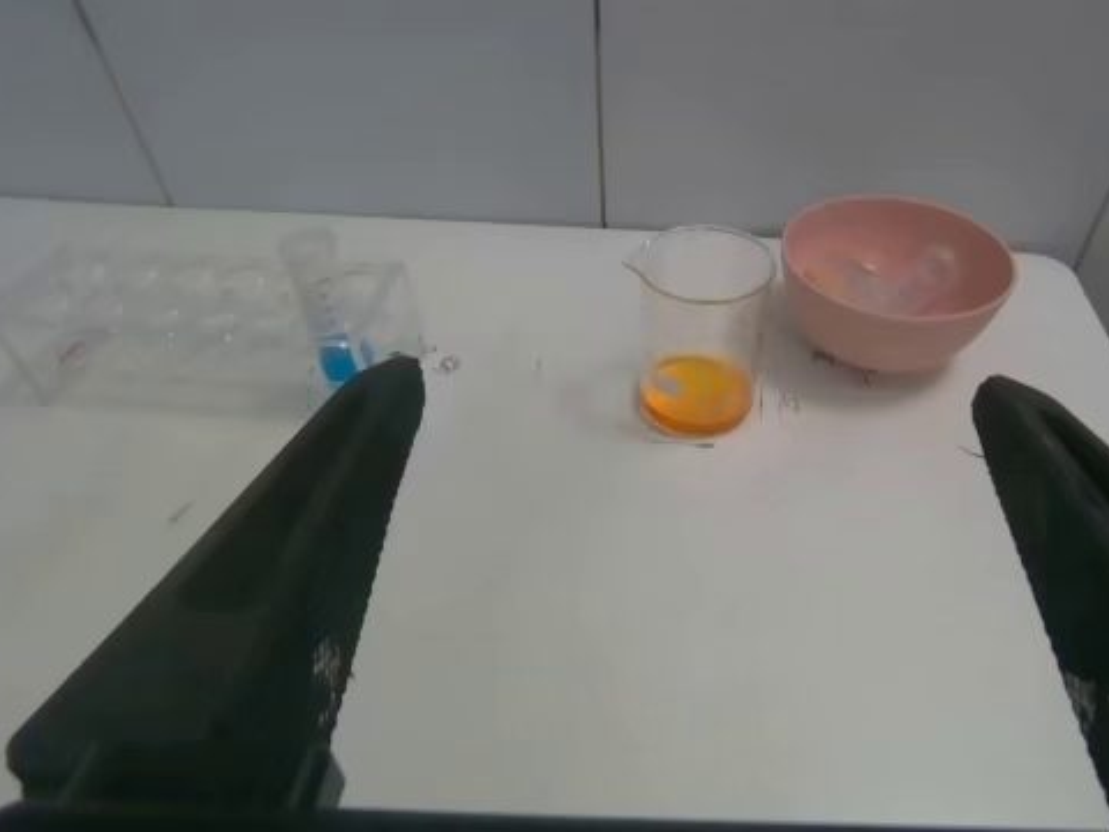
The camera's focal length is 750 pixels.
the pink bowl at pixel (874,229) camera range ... 0.548 metres
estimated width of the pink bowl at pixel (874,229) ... 0.144 metres
